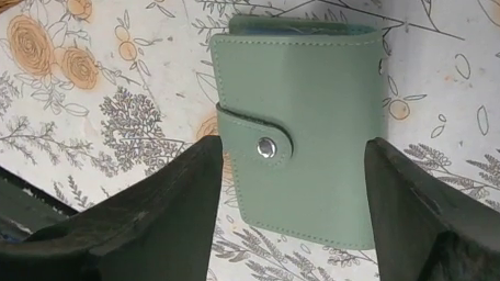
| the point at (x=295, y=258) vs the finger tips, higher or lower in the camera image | Lower. |
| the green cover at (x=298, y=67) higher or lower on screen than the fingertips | Higher. |
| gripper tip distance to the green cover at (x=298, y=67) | 60 mm. |
